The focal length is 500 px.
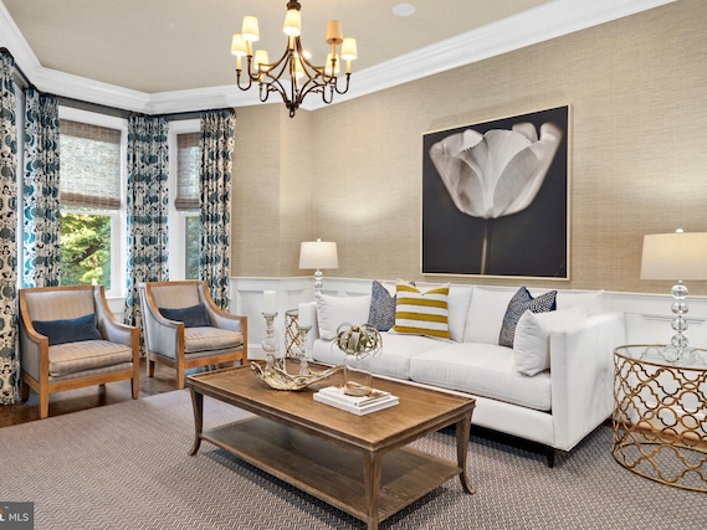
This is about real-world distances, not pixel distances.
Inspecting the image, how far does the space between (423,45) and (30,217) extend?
400 centimetres

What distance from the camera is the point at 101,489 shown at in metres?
2.53

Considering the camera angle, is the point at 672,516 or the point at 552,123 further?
the point at 552,123

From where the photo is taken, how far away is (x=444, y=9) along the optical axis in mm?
3726

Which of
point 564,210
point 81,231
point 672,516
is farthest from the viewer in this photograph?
point 81,231

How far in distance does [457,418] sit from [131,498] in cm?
166

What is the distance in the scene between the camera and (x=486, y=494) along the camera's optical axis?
252 centimetres

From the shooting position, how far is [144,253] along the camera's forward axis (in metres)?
5.62

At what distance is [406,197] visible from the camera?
483cm

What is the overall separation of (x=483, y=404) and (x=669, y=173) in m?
1.98

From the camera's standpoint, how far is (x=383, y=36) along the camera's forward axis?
420cm

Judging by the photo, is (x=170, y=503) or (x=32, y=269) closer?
(x=170, y=503)

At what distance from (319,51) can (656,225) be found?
3065mm

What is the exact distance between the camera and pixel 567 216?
377 cm

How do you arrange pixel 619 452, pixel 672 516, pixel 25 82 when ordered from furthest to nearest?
pixel 25 82
pixel 619 452
pixel 672 516

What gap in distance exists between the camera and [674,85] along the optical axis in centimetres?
334

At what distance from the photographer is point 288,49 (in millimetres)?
3041

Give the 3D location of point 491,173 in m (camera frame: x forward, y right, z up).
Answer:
(4.18, 1.15, 0.77)

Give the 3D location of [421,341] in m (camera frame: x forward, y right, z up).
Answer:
(3.82, 0.52, -0.59)

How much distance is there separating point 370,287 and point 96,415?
2.70m

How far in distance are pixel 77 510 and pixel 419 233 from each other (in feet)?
11.1

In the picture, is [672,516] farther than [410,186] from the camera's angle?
No

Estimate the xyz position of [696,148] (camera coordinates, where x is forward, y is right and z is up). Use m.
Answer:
(3.26, 2.21, 0.75)
